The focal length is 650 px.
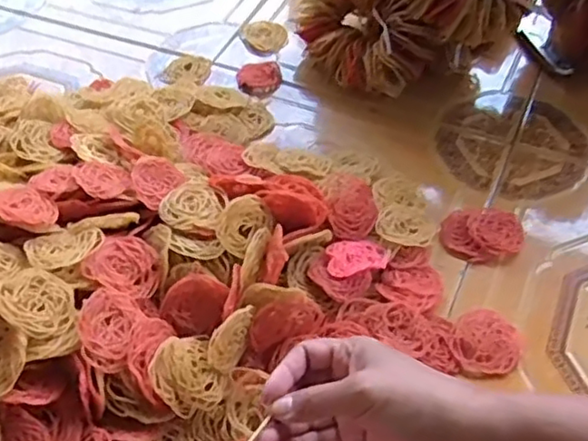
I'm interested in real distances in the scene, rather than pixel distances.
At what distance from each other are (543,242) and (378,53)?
0.28 m

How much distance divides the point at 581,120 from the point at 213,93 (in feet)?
1.44

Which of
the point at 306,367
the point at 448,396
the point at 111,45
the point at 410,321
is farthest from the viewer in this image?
the point at 111,45

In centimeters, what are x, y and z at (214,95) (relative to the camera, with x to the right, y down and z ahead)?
(-9.8, -15.4, 80.2)

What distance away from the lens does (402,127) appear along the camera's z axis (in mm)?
772

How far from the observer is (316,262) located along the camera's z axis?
0.61m

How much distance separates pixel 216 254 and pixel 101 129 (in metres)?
0.22

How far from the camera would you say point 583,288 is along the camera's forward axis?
61.8 cm

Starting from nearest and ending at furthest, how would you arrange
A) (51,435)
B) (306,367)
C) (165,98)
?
(306,367), (51,435), (165,98)

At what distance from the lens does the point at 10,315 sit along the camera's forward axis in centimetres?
49.3

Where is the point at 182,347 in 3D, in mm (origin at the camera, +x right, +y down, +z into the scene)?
(-91, 103, 531)

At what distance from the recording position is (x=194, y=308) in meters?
0.56

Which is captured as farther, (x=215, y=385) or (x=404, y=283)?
(x=404, y=283)

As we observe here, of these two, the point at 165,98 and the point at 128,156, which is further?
the point at 165,98

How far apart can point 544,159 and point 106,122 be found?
19.05 inches

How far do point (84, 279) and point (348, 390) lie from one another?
26.2cm

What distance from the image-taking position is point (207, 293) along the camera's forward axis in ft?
1.85

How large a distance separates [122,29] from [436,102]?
46.3 cm

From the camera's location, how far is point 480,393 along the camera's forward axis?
1.229 feet

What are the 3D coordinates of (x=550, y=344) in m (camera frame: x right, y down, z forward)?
(0.229, 0.111, 0.581)

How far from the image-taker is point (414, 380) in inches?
14.99

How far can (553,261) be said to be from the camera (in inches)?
25.12

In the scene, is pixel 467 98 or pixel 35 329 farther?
pixel 467 98
